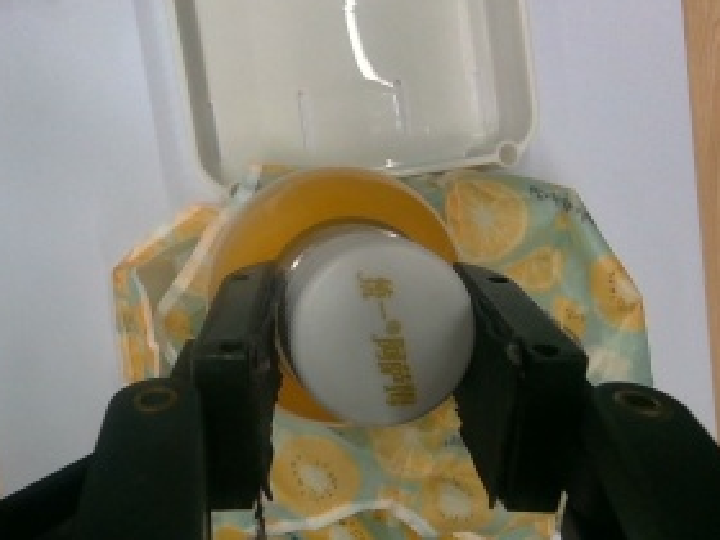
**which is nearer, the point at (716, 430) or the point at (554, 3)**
The point at (554, 3)

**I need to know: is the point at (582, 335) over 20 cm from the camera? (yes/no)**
Yes

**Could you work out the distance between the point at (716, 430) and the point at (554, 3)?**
About 34.0 cm

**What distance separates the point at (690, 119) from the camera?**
About 42.2 cm

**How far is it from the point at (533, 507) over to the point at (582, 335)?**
About 26.2 cm

